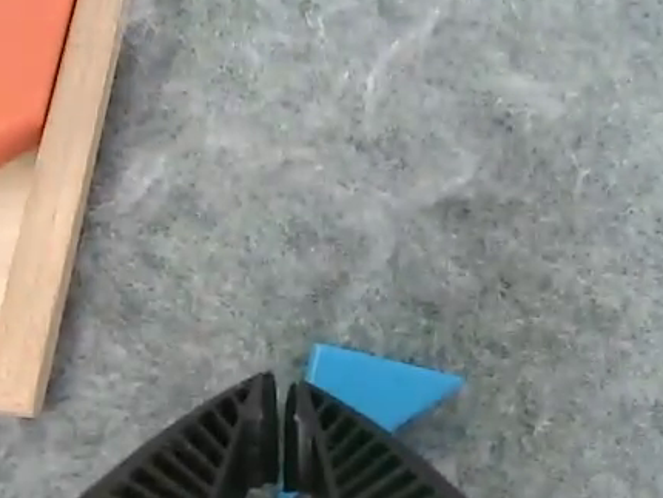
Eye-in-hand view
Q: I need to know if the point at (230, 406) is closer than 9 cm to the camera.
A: nope
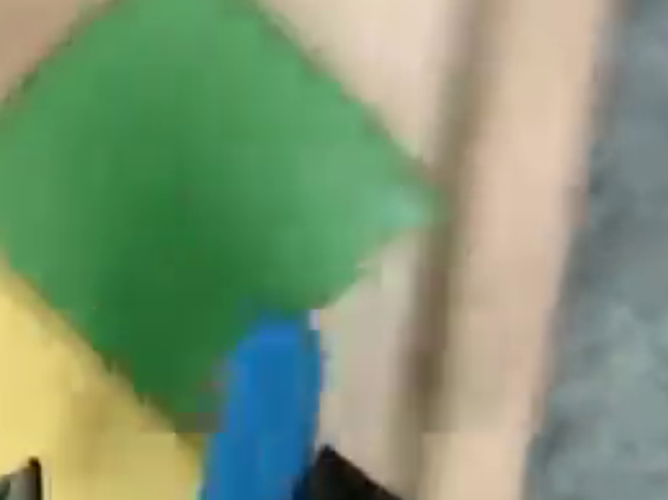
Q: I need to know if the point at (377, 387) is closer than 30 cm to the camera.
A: yep
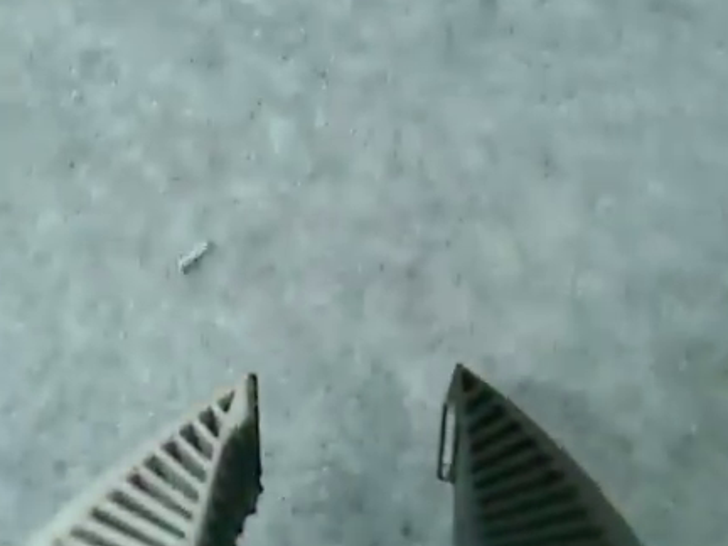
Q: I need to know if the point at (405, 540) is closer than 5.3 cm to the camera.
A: nope
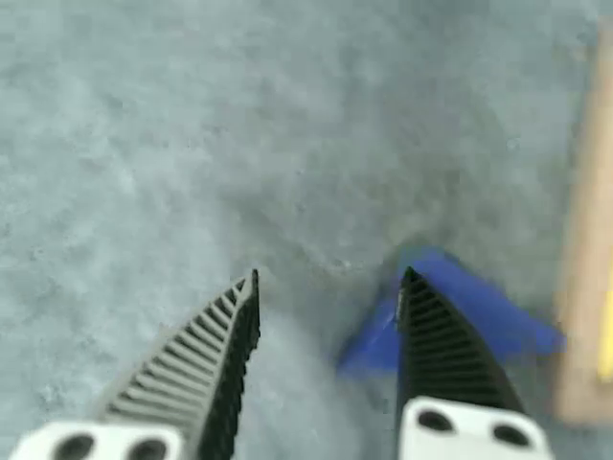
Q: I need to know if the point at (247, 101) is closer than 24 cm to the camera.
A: yep
